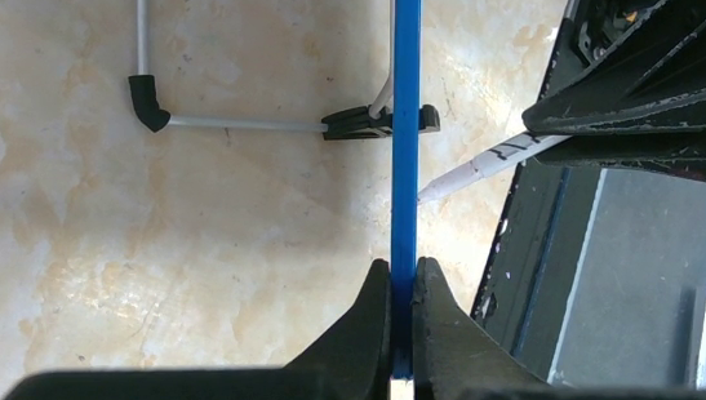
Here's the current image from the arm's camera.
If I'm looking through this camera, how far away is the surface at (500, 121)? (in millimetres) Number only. 435
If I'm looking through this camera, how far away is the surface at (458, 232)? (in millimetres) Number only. 405
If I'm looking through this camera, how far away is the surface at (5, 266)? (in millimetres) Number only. 233
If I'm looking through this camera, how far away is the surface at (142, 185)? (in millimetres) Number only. 264
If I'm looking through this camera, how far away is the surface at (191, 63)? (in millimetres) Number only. 276
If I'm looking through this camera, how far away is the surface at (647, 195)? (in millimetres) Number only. 603
